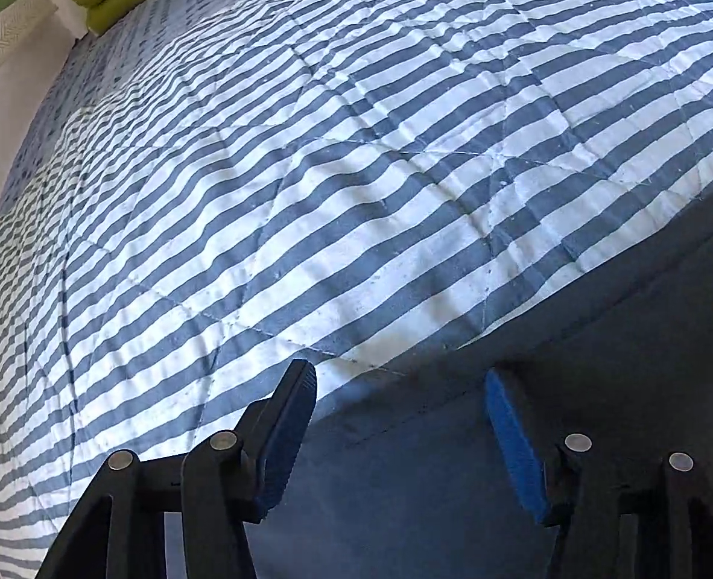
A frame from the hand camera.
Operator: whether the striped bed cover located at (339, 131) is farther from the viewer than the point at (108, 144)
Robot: No
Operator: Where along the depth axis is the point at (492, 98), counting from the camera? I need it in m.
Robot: 0.153
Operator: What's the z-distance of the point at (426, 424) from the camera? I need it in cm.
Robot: 11.6
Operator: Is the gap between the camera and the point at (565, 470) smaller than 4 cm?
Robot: No
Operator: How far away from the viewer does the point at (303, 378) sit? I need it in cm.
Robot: 11.0
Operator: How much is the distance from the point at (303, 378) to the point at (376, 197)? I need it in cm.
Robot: 8.1
